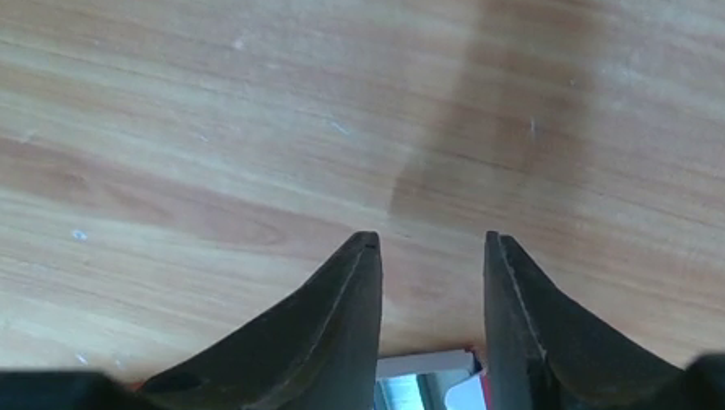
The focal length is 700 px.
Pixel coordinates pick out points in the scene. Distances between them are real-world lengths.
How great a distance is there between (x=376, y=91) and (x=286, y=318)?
2.59 inches

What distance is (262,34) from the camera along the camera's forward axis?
5.83 inches

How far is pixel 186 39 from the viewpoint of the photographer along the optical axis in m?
0.152

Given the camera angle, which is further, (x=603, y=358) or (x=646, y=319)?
(x=646, y=319)

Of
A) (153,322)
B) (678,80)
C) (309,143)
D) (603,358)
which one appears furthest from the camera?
(153,322)

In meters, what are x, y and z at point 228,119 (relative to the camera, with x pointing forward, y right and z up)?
(0.159, -0.030, 0.019)

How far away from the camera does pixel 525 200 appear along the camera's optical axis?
6.07 inches

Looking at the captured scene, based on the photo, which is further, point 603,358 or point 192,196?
point 192,196

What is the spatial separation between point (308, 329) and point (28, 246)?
12.1cm

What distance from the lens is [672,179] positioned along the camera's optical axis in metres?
0.145

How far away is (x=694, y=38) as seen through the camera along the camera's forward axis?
13.1cm

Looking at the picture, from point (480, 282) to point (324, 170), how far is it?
46mm

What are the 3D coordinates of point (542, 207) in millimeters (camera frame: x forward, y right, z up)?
(154, 41, 0)

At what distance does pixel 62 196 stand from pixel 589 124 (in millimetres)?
126

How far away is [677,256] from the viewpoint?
153mm

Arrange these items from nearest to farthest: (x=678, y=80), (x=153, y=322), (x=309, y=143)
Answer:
(x=678, y=80)
(x=309, y=143)
(x=153, y=322)

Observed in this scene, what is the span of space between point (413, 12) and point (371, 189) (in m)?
0.042

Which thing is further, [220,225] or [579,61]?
[220,225]

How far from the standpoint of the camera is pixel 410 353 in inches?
7.09

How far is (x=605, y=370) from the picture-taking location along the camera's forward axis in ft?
0.245

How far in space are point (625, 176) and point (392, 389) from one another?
0.260ft

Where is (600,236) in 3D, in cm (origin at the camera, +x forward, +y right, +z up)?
(15.5, 5.4, -0.7)

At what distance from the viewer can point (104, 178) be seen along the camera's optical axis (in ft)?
0.566
